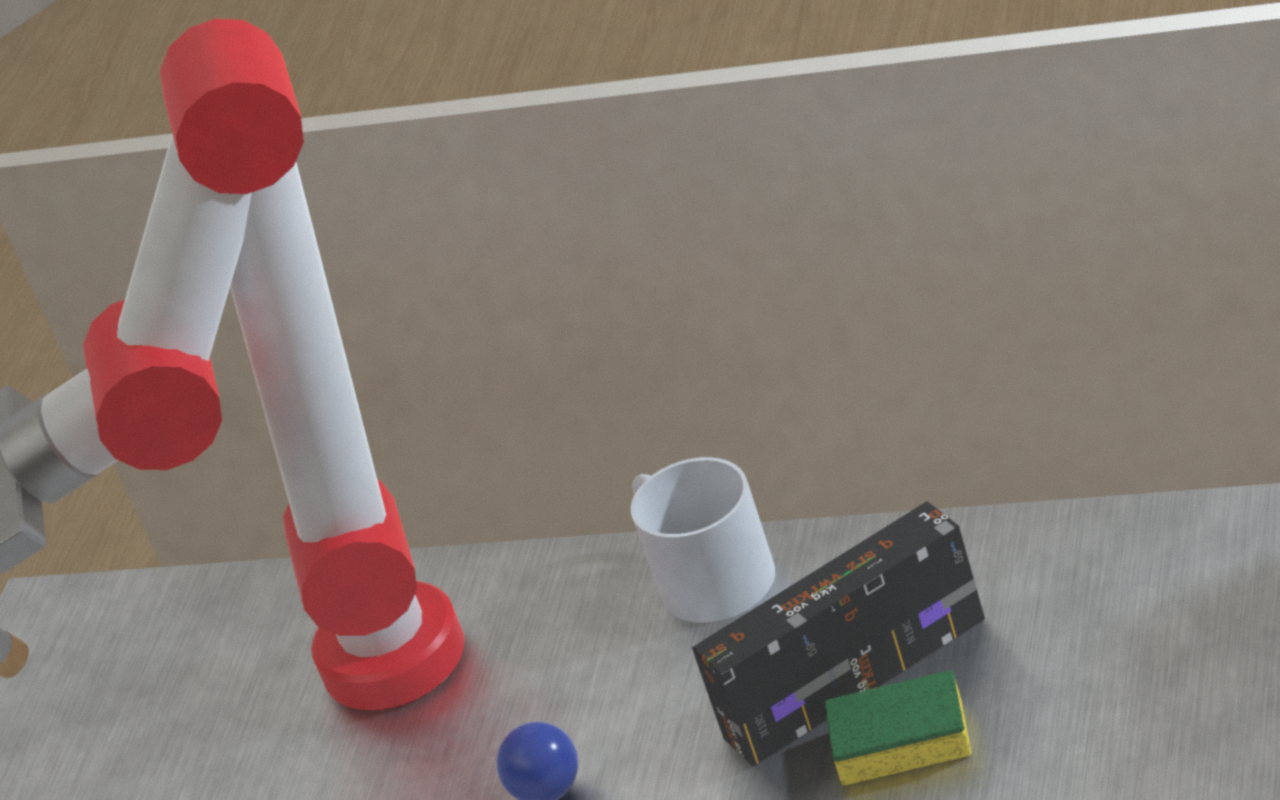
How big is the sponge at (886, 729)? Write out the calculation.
Real size ≈ 9.1 cm
Endpoints: (831, 743), (963, 711)
Apparent size = sqrt((963 - 831)^2 + (743 - 711)^2) = 136 px
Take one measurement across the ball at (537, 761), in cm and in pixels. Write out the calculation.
Real size ≈ 5.5 cm
Endpoints: (496, 761), (577, 761)
Apparent size = 577 - 496 = 81 px
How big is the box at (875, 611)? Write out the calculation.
Real size ≈ 20.5 cm
Endpoints: (714, 712), (966, 554)
Apparent size = sqrt((966 - 714)^2 + (712 - 554)^2) = 297 px
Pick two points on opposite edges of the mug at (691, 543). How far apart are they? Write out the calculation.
Real size ≈ 8.4 cm
Endpoints: (647, 558), (759, 521)
Apparent size = sqrt((759 - 647)^2 + (558 - 521)^2) = 118 px
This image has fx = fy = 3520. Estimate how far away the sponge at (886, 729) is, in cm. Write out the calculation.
Distance = focal length * real size / apparent size = 3520 * 9.1 / 136 = 235.5 cm
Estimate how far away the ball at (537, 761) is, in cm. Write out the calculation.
Distance = focal length * real size / apparent size = 3520 * 5.5 / 81 = 239.0 cm
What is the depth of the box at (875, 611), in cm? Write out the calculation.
Distance = focal length * real size / apparent size = 3520 * 20.5 / 297 = 243.0 cm
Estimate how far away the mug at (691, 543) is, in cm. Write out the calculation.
Distance = focal length * real size / apparent size = 3520 * 8.4 / 118 = 250.6 cm
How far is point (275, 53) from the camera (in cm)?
232.2
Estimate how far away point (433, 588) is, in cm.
259.1
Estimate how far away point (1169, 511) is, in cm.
249.2
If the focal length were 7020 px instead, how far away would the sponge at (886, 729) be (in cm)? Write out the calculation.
Distance = focal length * real size / apparent size = 7020 * 9.1 / 136 = 469.7 cm
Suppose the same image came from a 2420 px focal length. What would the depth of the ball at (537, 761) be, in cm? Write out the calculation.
Distance = focal length * real size / apparent size = 2420 * 5.5 / 81 = 164.3 cm
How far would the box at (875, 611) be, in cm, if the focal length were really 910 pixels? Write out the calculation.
Distance = focal length * real size / apparent size = 910 * 20.5 / 297 = 62.8 cm
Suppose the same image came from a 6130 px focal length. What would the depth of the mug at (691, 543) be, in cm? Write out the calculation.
Distance = focal length * real size / apparent size = 6130 * 8.4 / 118 = 436.4 cm
